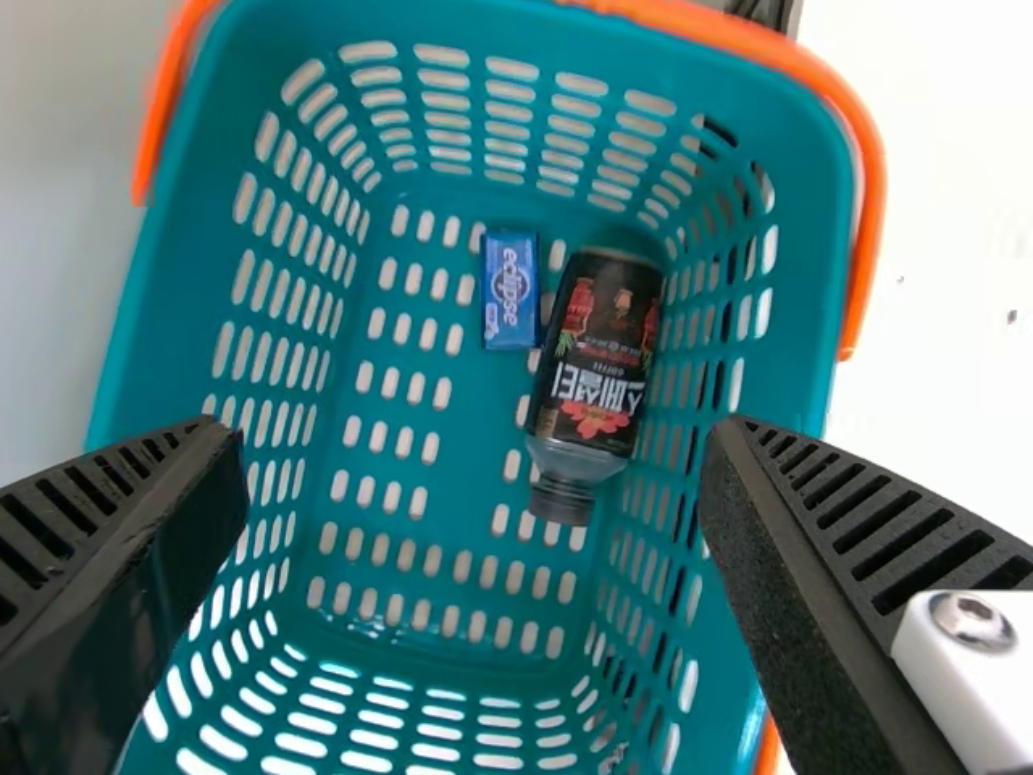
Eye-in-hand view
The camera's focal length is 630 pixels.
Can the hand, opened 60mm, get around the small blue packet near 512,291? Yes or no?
Yes.
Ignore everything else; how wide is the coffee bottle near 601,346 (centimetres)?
6.3cm.
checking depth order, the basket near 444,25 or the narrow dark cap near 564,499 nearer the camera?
The basket.
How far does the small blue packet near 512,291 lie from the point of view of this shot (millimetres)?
401mm.
